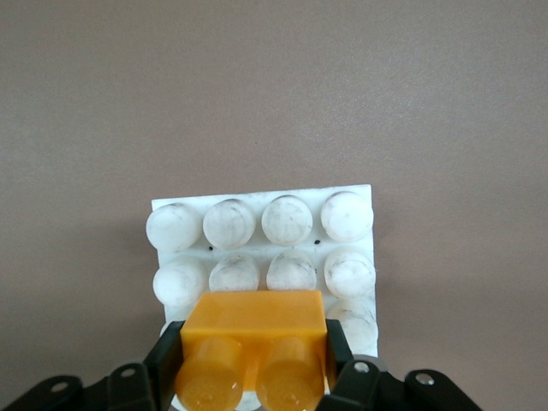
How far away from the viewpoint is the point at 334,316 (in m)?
0.184

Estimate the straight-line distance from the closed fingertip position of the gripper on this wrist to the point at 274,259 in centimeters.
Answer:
4.2

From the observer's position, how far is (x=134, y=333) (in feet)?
0.696

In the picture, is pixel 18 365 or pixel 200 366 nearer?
pixel 200 366

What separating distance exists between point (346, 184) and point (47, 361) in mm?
226

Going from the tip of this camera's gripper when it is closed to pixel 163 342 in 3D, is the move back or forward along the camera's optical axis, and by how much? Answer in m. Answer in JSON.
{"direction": "back", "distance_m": 0.031}

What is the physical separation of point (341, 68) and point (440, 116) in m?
0.062

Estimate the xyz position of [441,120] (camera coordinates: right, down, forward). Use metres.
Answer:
(0.092, -0.050, 0.185)

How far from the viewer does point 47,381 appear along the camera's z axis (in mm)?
103

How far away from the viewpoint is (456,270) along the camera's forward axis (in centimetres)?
19.4

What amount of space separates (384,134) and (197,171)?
111mm

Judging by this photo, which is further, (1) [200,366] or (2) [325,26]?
(2) [325,26]

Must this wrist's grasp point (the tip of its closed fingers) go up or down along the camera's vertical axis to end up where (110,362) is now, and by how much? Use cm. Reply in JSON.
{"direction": "down", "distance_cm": 3.8}

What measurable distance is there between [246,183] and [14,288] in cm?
16.7

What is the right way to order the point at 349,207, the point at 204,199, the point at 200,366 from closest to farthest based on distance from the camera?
the point at 200,366 < the point at 349,207 < the point at 204,199

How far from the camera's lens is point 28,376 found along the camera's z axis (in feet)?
0.723

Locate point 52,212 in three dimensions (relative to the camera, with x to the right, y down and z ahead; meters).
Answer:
(-0.140, 0.002, 0.206)

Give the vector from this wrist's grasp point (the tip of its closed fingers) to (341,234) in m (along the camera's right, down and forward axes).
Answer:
(0.044, -0.049, 0.010)

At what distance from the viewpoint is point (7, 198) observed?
0.206 meters

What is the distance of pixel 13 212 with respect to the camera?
207 millimetres

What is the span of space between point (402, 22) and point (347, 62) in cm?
3.6

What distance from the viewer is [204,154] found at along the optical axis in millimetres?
195

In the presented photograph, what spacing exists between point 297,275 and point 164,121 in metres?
0.117

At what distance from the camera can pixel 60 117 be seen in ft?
0.650

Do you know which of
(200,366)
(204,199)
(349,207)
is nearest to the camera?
(200,366)

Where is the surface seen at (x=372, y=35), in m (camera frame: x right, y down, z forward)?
(0.053, -0.096, 0.182)
